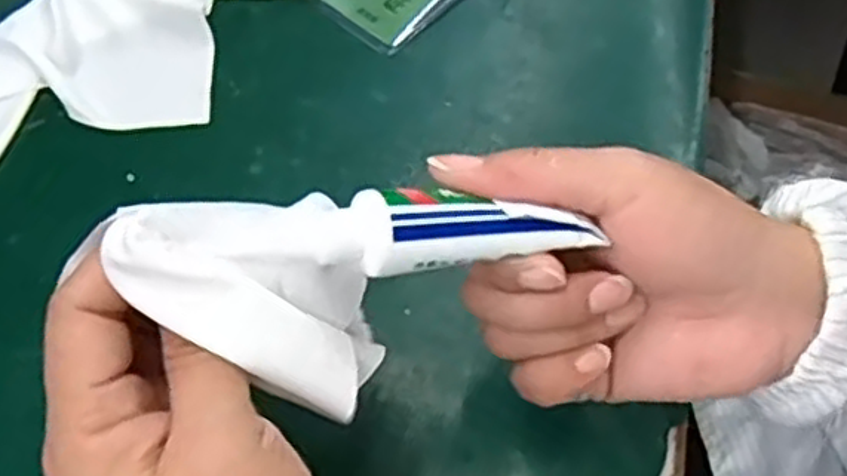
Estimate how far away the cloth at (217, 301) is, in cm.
25.3
